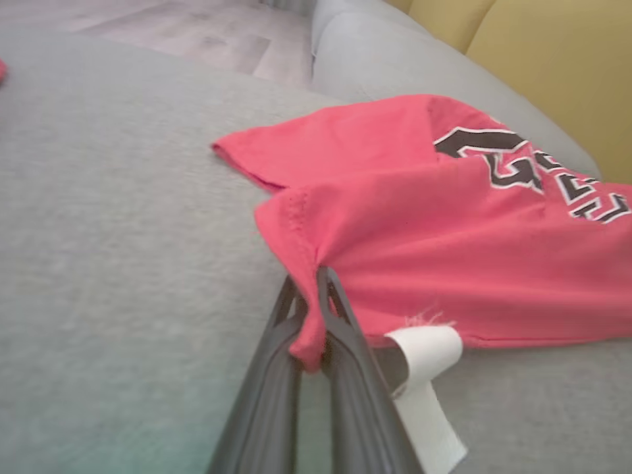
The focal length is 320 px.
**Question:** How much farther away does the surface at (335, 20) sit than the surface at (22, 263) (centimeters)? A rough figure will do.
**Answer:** Close to 117cm.

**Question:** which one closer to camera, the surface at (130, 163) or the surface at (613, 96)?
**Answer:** the surface at (130, 163)

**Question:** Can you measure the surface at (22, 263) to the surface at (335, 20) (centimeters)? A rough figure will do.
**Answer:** That's roughly 146cm.

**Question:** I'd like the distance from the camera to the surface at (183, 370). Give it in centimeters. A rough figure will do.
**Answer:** I'd estimate 10cm.

